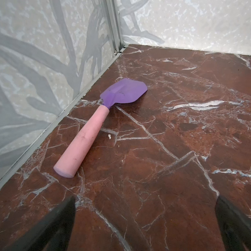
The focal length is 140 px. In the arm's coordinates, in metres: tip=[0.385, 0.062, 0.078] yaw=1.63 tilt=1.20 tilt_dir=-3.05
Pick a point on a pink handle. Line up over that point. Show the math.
Pink handle: at (97, 121)
Spot straight below the gripper: (149, 225)
Error right in the picture: about -0.070 m
Error up in the picture: about 0.113 m
Picture right, in the arm's axes = (cos(yaw), sin(yaw)) = (cos(1.63), sin(1.63)) = (-0.059, 0.998)
Picture up, in the arm's axes = (-sin(yaw), cos(yaw)) = (-0.998, -0.059)
Move = error right * picture right + error up * picture up = -0.070 * (-0.059, 0.998) + 0.113 * (-0.998, -0.059) = (-0.109, -0.077) m
Target = tip + move = (0.385, 0.062) + (-0.109, -0.077) = (0.276, -0.015) m
Distance to move = sqrt((-0.109)^2 + (-0.077)^2) = 0.133 m
Lined up already (within 0.02 m)? 0.133 >= 0.02, so no
